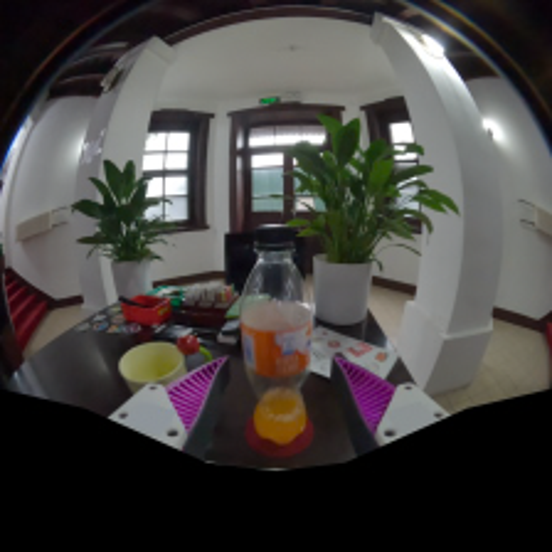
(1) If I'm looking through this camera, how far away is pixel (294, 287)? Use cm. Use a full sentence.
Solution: From the lens, pixel (294, 287) is about 17.8 cm away.
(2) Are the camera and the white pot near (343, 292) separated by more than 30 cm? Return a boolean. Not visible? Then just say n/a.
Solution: true
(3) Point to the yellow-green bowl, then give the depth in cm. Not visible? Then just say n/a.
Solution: (154, 363), 28.2 cm
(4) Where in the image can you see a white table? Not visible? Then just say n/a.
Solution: n/a
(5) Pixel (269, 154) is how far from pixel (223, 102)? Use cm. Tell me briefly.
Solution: Straight-line distance, pixel (223, 102) to pixel (269, 154): 151.1 cm.
